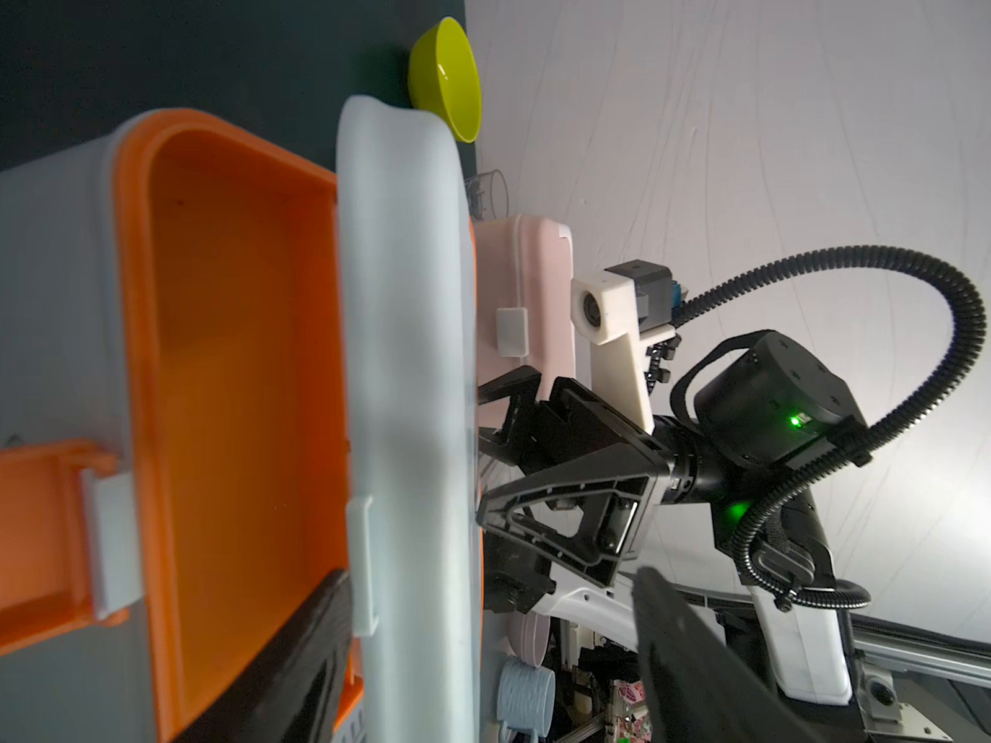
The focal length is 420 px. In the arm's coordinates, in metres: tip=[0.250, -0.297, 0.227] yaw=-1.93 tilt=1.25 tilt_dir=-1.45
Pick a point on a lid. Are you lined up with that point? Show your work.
Lid: at (4, 594)
Going straight down, the gripper lands at: (377, 572)
Gap right in the image: about -0.040 m
Gap up in the image: about 0.002 m
Image right, in the arm's axes = (cos(yaw), sin(yaw)) = (cos(-1.93), sin(-1.93)) = (-0.352, -0.936)
Image up, in the arm's axes = (-sin(yaw), cos(yaw)) = (0.936, -0.352)
Move = gap right * image right + gap up * image up = -0.040 * (-0.352, -0.936) + 0.002 * (0.936, -0.352) = (0.016, 0.037) m
New position = tip + move = (0.250, -0.297) + (0.016, 0.037) = (0.266, -0.260) m
Length of the move = sqrt(0.016^2 + 0.037^2) = 0.040 m
Lined up (within 0.02 m)? 0.040 >= 0.02, so no
